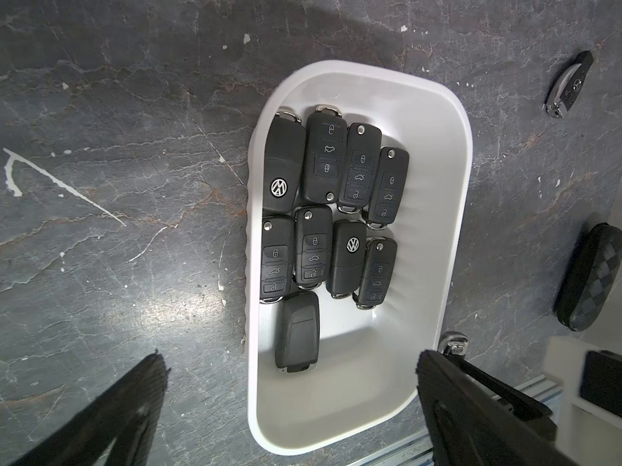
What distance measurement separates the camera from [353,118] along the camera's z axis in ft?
0.681

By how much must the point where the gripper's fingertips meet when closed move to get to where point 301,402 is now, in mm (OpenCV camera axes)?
(-2, 86, 127)

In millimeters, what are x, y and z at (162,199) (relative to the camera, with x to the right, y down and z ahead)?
(-102, -22, 171)

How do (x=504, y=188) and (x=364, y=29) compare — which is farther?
(x=504, y=188)

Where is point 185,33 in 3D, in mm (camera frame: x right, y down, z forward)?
(-79, -118, 154)

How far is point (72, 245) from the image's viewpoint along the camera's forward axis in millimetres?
155

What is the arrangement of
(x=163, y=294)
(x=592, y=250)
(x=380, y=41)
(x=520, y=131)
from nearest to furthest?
(x=163, y=294) → (x=380, y=41) → (x=520, y=131) → (x=592, y=250)

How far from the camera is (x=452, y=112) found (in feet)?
0.609

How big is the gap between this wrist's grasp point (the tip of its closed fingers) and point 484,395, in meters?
0.058

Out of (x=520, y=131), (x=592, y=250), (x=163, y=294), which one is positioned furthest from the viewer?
(x=592, y=250)

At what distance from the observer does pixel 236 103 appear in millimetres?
177

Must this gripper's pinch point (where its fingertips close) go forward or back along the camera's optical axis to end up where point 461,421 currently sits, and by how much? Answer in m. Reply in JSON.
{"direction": "back", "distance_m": 0.018}

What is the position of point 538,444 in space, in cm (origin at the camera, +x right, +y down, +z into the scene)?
(4.9, 4.3, 6.3)

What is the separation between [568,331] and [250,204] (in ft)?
2.131

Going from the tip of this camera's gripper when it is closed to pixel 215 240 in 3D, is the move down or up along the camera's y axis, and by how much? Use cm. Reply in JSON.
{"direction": "up", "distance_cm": 4.2}

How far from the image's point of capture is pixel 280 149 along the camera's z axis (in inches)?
7.07

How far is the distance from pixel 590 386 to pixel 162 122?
32.2 centimetres

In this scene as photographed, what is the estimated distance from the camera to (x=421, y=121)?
206 mm

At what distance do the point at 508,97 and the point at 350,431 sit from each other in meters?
0.351

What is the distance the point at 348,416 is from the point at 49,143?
0.896ft

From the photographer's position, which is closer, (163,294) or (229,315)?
(163,294)

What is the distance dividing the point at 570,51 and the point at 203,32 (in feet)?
1.377

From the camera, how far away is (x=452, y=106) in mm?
182

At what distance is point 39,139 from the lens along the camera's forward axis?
136mm

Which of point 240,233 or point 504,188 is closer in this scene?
point 240,233

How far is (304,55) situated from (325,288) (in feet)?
0.597

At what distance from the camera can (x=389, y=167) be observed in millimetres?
225
